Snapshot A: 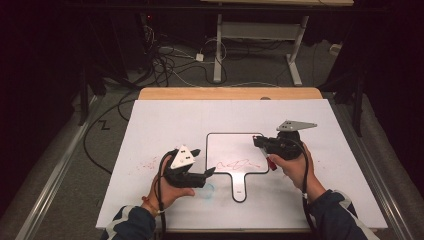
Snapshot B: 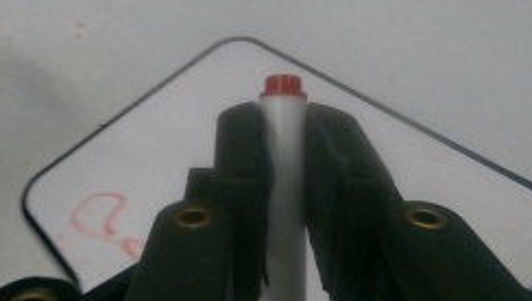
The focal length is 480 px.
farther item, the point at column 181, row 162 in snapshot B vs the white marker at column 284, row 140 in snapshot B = the point at column 181, row 162 in snapshot B
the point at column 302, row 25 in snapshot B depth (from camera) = 29 cm
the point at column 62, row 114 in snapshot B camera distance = 27 cm
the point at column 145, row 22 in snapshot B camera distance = 32 cm
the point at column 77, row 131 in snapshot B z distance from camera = 26 cm
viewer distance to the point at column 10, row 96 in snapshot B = 29 cm
